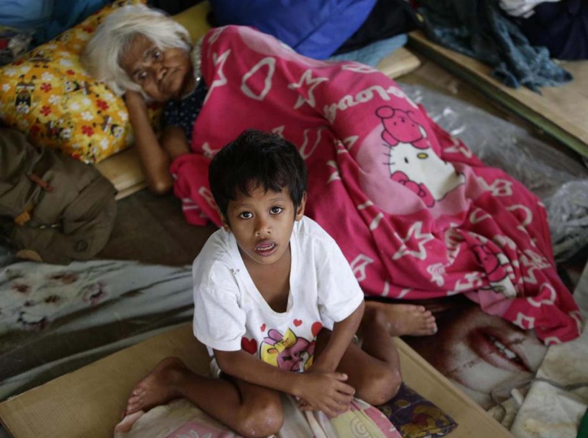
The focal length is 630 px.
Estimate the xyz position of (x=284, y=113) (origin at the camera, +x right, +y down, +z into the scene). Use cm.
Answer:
(-3, -30, 180)

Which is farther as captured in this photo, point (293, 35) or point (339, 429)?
point (293, 35)

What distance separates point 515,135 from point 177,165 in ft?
3.59

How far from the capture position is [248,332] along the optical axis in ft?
4.03

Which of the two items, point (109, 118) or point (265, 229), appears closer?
point (265, 229)

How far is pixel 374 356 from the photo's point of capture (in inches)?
52.4

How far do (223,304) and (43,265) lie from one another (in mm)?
785

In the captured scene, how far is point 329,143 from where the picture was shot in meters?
1.71

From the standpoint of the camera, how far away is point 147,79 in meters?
1.88

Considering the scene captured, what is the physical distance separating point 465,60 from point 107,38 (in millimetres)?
1264

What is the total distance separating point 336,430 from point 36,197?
98cm

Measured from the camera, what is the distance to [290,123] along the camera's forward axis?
5.93 feet

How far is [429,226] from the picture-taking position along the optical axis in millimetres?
1565

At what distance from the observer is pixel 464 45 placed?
7.79 feet

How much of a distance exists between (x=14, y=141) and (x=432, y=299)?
1166 mm

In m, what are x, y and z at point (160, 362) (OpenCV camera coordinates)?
(-0.28, 0.30, 1.34)

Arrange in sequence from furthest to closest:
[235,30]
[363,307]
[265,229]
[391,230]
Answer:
[235,30]
[391,230]
[363,307]
[265,229]

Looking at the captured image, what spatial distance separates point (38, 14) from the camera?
212cm

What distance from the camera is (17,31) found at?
6.99 ft

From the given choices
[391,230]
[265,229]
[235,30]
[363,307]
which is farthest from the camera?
[235,30]

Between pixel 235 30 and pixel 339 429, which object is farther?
pixel 235 30

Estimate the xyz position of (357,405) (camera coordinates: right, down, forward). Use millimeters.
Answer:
(123, 365, 1235)

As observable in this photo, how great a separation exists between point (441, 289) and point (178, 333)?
0.65m
